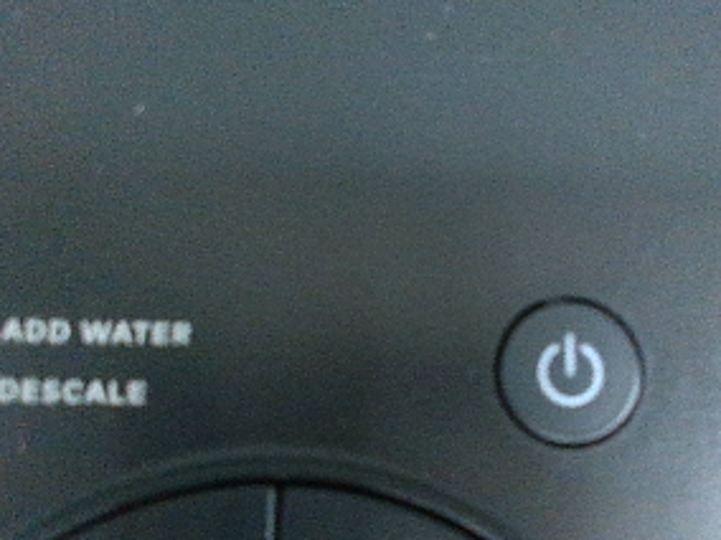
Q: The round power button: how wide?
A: Probably around 1.2 cm.
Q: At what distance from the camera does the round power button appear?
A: It's 6.5 cm away.
